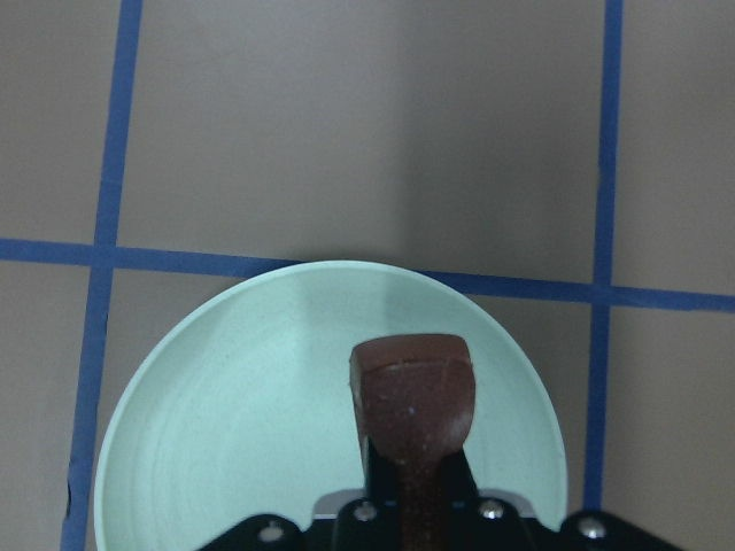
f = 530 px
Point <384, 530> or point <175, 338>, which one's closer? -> point <384, 530>
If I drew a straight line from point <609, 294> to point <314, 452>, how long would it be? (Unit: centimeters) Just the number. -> 16.5
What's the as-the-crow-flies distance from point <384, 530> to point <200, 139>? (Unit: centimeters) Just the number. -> 20.1
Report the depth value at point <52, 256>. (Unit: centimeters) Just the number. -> 24.0
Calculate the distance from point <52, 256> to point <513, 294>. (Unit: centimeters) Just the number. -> 21.7
